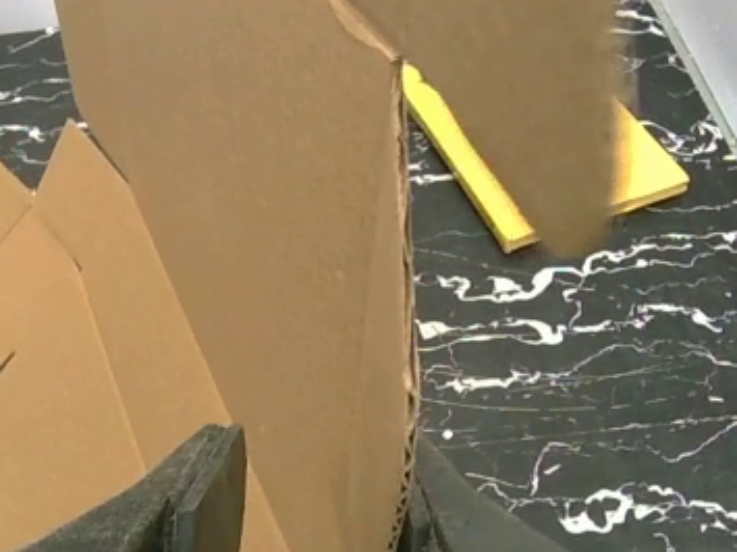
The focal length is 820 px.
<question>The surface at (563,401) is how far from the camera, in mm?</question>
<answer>about 504mm</answer>
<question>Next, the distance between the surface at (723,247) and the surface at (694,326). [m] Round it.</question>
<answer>about 0.08m</answer>
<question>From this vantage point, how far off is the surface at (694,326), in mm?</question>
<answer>about 536mm</answer>
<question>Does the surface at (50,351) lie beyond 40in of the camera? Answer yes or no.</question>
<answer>no</answer>
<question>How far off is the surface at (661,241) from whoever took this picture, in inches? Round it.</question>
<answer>about 23in</answer>
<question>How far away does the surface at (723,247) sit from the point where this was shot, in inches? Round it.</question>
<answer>about 23in</answer>
